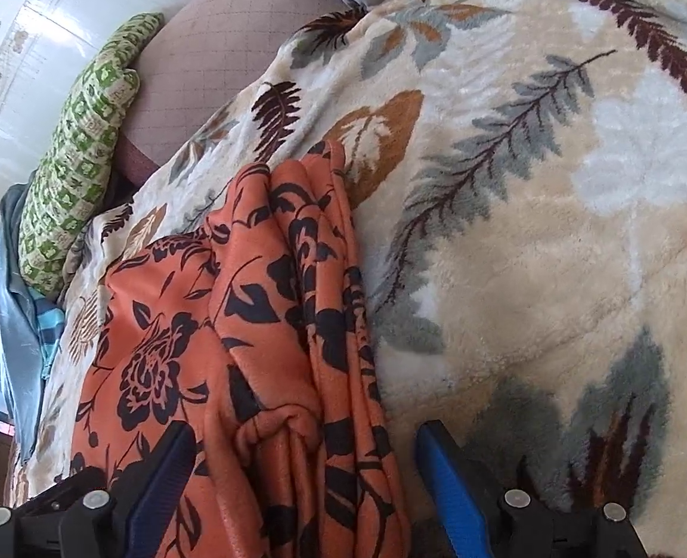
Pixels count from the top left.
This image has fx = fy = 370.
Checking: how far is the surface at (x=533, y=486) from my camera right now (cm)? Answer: Roughly 9.6 centimetres from the viewpoint.
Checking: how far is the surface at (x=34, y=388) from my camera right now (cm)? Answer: Roughly 51.6 centimetres from the viewpoint.
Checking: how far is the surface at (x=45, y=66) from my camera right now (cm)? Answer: Roughly 62.3 centimetres from the viewpoint.
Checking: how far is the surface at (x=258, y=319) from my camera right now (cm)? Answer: Roughly 13.3 centimetres from the viewpoint.
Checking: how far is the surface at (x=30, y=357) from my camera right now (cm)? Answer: Roughly 54.4 centimetres from the viewpoint.
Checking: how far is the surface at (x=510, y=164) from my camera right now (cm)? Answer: Roughly 17.5 centimetres from the viewpoint.
